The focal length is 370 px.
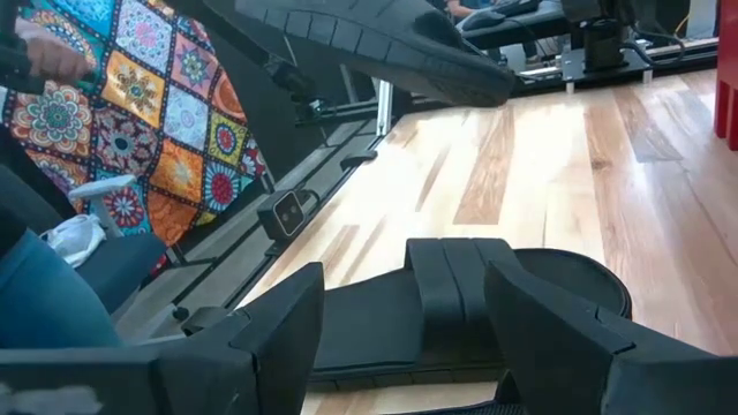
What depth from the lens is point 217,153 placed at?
235.4cm

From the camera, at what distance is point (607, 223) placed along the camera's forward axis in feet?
1.087

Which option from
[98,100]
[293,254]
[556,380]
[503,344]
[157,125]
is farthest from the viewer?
[157,125]

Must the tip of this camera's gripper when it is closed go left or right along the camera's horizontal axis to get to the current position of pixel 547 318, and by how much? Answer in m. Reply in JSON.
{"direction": "right", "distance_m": 0.025}

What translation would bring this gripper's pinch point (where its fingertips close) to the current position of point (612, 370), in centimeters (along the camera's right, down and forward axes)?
(2.7, 0.7, -5.1)

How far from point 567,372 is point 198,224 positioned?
7.921 feet

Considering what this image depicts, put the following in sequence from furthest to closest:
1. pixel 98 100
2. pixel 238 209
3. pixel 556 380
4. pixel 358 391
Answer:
pixel 238 209 > pixel 98 100 > pixel 358 391 > pixel 556 380

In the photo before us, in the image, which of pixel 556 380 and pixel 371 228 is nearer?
pixel 556 380

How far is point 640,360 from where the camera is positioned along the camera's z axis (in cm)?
5.4

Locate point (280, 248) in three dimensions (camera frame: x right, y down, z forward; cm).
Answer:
(-10.6, 4.5, 44.0)

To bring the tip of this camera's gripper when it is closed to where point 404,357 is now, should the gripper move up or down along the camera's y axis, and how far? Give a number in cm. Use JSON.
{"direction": "down", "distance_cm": 7.5}

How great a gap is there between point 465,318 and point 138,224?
2.111m

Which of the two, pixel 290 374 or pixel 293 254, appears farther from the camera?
pixel 293 254

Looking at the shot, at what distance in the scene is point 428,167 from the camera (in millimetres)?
529

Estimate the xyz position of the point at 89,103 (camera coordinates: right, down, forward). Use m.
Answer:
(-1.312, -0.497, 1.725)

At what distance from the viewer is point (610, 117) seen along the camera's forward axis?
1.678 feet

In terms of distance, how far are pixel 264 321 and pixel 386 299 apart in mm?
220

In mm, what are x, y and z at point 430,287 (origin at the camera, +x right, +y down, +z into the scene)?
(37, 48, 229)

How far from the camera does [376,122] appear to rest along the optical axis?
2.609 ft

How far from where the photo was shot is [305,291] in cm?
8.2

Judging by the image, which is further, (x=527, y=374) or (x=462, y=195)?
(x=462, y=195)

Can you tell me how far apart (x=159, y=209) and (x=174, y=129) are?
45.7 centimetres

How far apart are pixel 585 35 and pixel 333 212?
20.15 inches

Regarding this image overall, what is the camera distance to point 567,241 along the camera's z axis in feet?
1.069

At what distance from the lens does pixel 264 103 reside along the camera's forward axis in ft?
8.998

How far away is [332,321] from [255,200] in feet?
8.286

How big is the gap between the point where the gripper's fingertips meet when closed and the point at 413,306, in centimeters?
16.8
